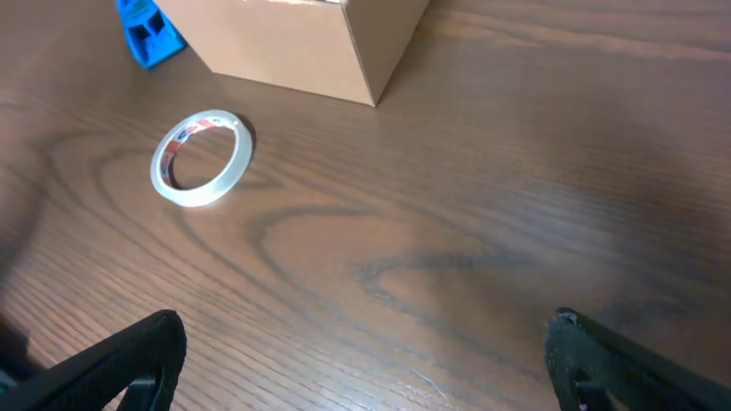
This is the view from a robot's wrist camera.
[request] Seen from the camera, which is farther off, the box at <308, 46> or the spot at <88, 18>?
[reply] The spot at <88, 18>.
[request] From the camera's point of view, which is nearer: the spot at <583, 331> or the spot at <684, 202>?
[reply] The spot at <583, 331>.
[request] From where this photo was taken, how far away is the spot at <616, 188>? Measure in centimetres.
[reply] 24.1 cm.
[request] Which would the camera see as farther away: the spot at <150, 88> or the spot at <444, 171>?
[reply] The spot at <150, 88>.
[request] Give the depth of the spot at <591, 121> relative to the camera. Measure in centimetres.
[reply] 26.5 cm.
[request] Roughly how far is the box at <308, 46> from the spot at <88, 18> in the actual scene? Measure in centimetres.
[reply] 41.7 cm.
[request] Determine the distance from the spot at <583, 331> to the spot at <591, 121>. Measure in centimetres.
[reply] 23.5 cm.
